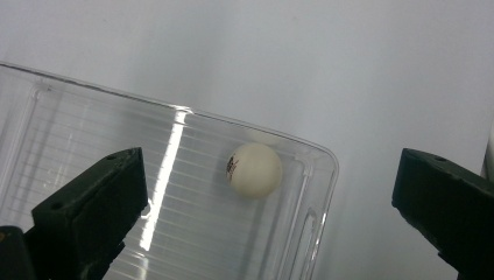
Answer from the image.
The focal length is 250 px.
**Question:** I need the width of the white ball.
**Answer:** 3.7 cm

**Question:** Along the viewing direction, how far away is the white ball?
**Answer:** 17.1 cm

